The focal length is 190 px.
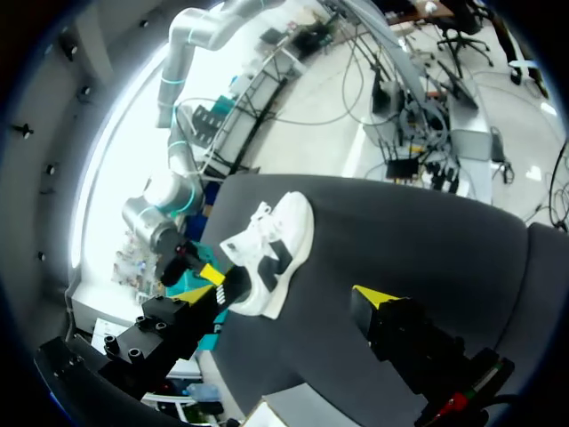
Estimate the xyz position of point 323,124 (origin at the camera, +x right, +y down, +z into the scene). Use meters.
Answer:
(0.420, -1.032, 1.876)

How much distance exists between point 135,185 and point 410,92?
3524mm

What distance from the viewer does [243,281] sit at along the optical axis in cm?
34.1

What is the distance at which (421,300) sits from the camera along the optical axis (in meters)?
0.189

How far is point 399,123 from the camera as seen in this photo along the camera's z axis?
790 millimetres

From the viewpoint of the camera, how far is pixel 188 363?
2.086 m

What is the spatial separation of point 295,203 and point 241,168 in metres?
2.949

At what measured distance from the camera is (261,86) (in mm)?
3114

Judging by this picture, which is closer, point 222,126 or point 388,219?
point 388,219

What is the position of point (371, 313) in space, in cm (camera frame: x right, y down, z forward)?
(3.7, 4.1, 6.8)

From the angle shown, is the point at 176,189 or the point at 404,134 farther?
the point at 404,134

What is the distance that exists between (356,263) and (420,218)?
12.8 centimetres

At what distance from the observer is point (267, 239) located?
36.4 cm

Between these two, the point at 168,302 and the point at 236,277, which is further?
the point at 236,277

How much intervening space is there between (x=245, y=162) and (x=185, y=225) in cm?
147.6

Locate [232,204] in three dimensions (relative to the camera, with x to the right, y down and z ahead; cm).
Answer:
(-23.1, -6.1, 80.1)

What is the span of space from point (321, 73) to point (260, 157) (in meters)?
1.773

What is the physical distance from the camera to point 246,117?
3145 mm

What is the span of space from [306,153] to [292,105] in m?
1.344

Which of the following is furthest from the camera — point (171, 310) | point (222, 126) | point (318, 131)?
point (222, 126)

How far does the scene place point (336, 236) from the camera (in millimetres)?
343

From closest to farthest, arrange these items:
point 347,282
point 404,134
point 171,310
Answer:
point 171,310 → point 347,282 → point 404,134

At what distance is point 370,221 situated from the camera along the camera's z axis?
0.298 meters
